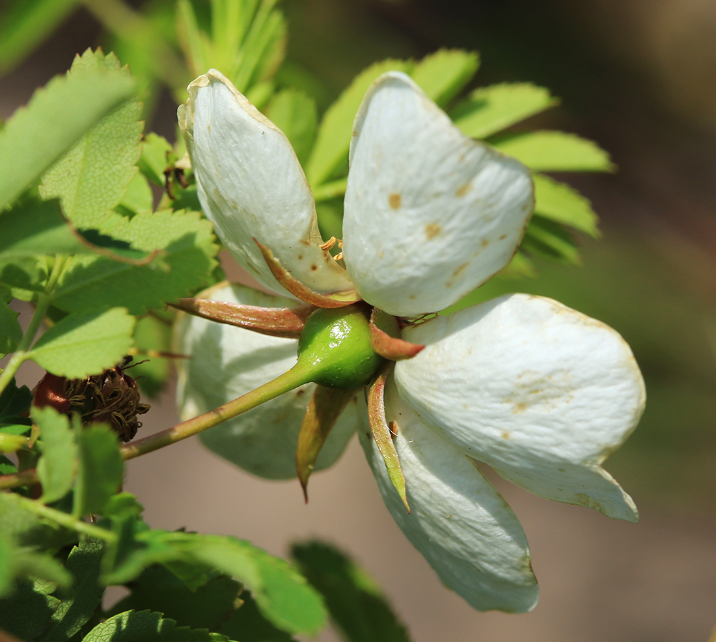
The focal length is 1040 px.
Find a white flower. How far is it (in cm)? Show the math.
Pixel: (413, 268)
Endpoints: (215, 74), (615, 517)
Size in the image = √((615 - 215)² + (517 - 74)²) = 597 px
Actual size ≈ 4.6 cm
Depth = focal length · actual size / size in the image = 1040 · 4.6 / 597 = 8.0 cm
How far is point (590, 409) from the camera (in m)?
0.08
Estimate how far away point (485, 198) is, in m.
0.07
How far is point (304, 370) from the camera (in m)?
0.09
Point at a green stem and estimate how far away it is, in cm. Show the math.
Pixel: (219, 413)
Endpoints: (123, 457), (310, 371)
Size in the image = √((310 - 123)² + (457 - 371)²) = 206 px
Actual size ≈ 1.6 cm
Depth = focal length · actual size / size in the image = 1040 · 1.6 / 206 = 8.1 cm
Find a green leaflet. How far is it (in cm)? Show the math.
Pixel: (236, 564)
Endpoints: (133, 536), (324, 610)
Size in the image = √((324 - 133)² + (610 - 536)²) = 205 px
Actual size ≈ 1.3 cm
Depth = focal length · actual size / size in the image = 1040 · 1.3 / 205 = 6.6 cm
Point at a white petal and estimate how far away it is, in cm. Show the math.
Pixel: (530, 395)
Endpoints: (406, 329), (636, 509)
Size in the image = √((636 - 406)² + (509 - 329)²) = 292 px
Actual size ≈ 2.2 cm
Depth = focal length · actual size / size in the image = 1040 · 2.2 / 292 = 7.8 cm
